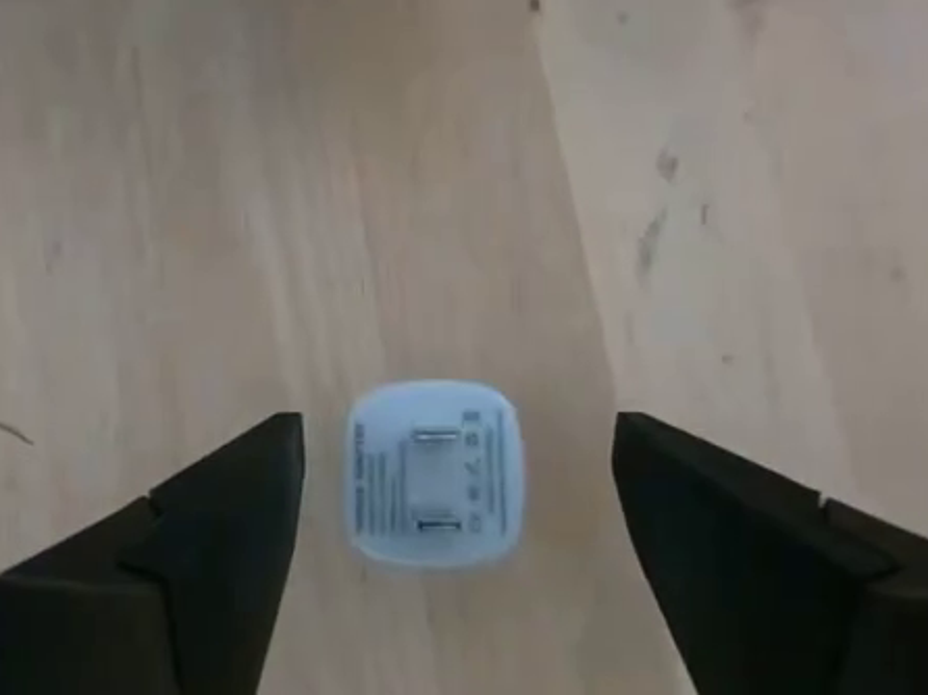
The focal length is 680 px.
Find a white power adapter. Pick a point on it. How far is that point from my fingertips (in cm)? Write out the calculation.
Where the fingertips would meet: pixel (458, 438), depth ≈ 10.9 cm
White power adapter: pixel (433, 473), depth ≈ 10.9 cm
Forward = object depth - fingertip depth = 10.9 - 10.9 = 0.0 cm
Right of the fingertips ≈ -0.4 cm
Down from the fingertips ≈ 0.6 cm
Straight-line distance = √(forward² + right² + down²) = √(0.0² + (-0.4)² + 0.6²) = 0.7 cm
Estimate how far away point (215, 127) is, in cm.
15.6
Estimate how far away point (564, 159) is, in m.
0.154
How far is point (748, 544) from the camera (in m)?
0.070
